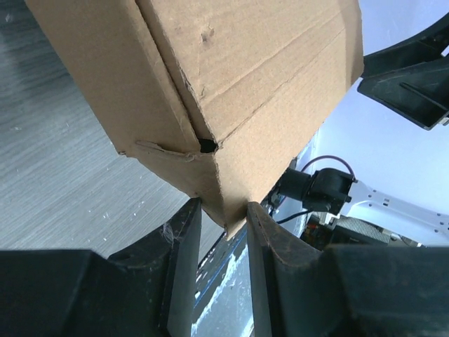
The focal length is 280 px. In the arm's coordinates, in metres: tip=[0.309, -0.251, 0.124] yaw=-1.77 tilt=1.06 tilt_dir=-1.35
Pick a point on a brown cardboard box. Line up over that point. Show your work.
Brown cardboard box: at (209, 90)
Where the gripper would land: (92, 152)
Gap right in the picture ≈ -0.017 m (as if seen from straight overhead; perspective puts the point's pixel right of the landing spot)
Gap up in the picture ≈ 0.063 m
Picture right, in the arm's axes = (cos(yaw), sin(yaw)) = (cos(-1.77), sin(-1.77)) = (-0.198, -0.980)
Picture up, in the arm's axes = (-sin(yaw), cos(yaw)) = (0.980, -0.198)
Move = gap right × picture right + gap up × picture up = -0.017 × (-0.198, -0.980) + 0.063 × (0.980, -0.198) = (0.065, 0.004) m
Goal = tip + move = (0.309, -0.251) + (0.065, 0.004) = (0.374, -0.247) m
Distance to move = √(0.065² + 0.004²) = 0.065 m
Lined up before the move (within 0.02 m)? 0.065 ≥ 0.02, so no
